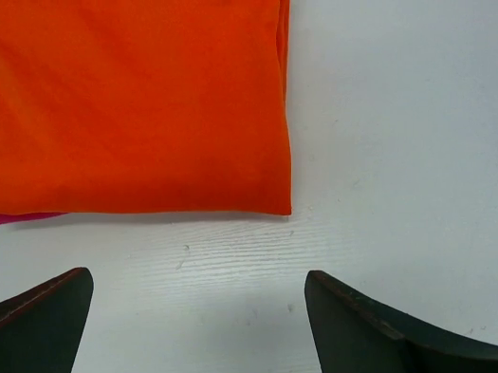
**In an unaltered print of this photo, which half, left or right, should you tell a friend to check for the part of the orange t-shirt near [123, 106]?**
Left.

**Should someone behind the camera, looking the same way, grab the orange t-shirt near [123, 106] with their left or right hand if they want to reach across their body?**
Right.

